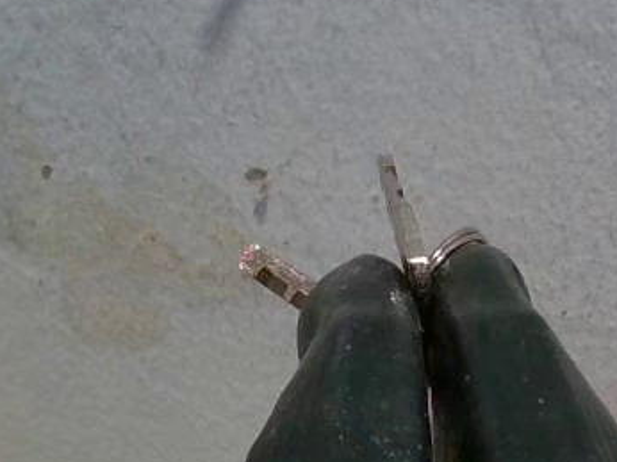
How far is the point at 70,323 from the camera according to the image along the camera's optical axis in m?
0.239

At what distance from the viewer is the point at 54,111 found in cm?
20.6

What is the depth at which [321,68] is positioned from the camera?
0.163m

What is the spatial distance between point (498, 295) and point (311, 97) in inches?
3.79

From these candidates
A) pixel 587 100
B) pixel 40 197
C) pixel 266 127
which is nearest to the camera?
pixel 587 100

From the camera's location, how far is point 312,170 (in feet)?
0.577

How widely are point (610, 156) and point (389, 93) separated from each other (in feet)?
0.159

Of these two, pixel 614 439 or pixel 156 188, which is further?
pixel 156 188

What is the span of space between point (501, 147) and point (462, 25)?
2.6cm

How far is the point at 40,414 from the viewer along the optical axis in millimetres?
263

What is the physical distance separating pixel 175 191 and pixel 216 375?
0.057 metres

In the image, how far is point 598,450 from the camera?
2.34 inches

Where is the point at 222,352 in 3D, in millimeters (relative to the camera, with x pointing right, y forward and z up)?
(-25, 214, -35)

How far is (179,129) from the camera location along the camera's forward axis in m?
0.190

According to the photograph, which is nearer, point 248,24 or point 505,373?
point 505,373

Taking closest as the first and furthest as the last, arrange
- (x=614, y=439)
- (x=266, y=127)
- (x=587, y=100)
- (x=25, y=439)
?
(x=614, y=439), (x=587, y=100), (x=266, y=127), (x=25, y=439)

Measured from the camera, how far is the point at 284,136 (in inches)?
6.90

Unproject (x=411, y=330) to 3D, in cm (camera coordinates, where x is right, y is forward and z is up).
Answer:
(1.1, 7.7, -1.1)

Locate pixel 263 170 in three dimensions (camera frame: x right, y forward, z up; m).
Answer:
(-0.011, 0.183, 0.015)

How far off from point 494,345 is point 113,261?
16.9 centimetres

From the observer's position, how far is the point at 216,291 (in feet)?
0.678

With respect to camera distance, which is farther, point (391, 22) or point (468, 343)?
point (391, 22)

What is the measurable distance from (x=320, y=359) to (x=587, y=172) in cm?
9.6
